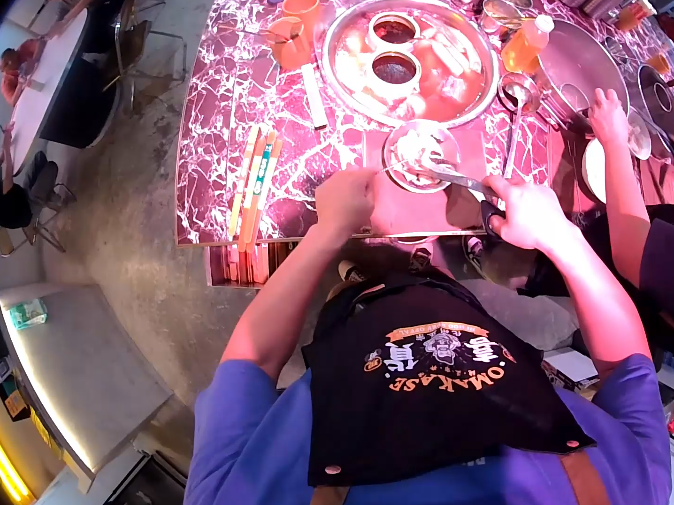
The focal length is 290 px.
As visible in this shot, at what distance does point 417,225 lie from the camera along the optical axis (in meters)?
0.582

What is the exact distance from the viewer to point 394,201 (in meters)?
0.584

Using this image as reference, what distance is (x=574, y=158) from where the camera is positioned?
0.526 m

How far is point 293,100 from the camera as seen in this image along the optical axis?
59.8 cm

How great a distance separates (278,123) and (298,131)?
0.055 metres

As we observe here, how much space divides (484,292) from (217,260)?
124.0 centimetres

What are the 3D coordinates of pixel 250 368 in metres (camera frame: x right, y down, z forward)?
(-0.111, 0.142, 0.327)

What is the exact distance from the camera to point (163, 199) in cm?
157.8

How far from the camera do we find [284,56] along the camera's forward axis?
53.0 cm

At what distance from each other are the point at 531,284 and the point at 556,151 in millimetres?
360

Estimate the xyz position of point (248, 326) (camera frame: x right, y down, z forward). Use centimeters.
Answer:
(-11.9, 9.6, 36.0)

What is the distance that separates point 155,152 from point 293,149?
68.12 inches

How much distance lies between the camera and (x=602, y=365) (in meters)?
0.237

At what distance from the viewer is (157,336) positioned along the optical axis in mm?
1533

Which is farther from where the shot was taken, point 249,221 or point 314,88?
point 249,221

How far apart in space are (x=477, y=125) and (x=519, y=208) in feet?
1.186

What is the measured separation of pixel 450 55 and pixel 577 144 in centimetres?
41.1

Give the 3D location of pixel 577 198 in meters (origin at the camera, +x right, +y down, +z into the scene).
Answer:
(0.603, -0.142, 0.535)

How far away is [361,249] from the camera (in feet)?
4.594
